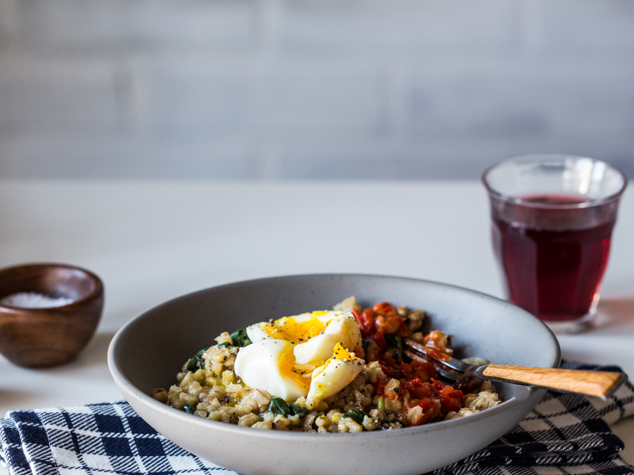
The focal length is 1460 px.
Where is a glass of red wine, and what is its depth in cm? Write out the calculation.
Position in the image: (554, 232)
Opposite edges: (549, 155), (560, 332)
Span in the image = sqrt((560 - 549)^2 + (332 - 155)^2) = 177 px
Actual span ≈ 10.5 cm
Depth = focal length * actual span / span in the image = 1460 * 10.5 / 177 = 86.6 cm
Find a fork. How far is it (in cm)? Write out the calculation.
Position in the image: (517, 374)
Opposite edges: (403, 348), (623, 383)
Span in the image = sqrt((623 - 403)^2 + (383 - 348)^2) = 223 px
Actual span ≈ 10.2 cm
Depth = focal length * actual span / span in the image = 1460 * 10.2 / 223 = 66.8 cm
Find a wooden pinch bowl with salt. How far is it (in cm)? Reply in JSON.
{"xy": [39, 312], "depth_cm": 81.5}
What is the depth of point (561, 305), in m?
0.873
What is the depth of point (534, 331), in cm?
73.2
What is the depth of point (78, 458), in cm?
72.2
